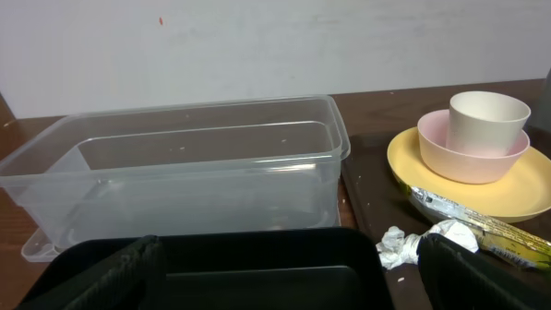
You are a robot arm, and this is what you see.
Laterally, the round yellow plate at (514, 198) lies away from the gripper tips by 24.2 centimeters to the right.
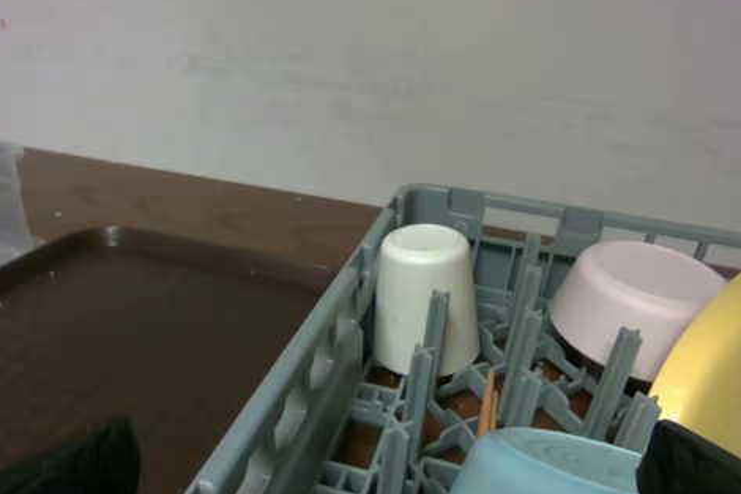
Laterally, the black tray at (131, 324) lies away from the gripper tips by 19.8 centimeters to the left.
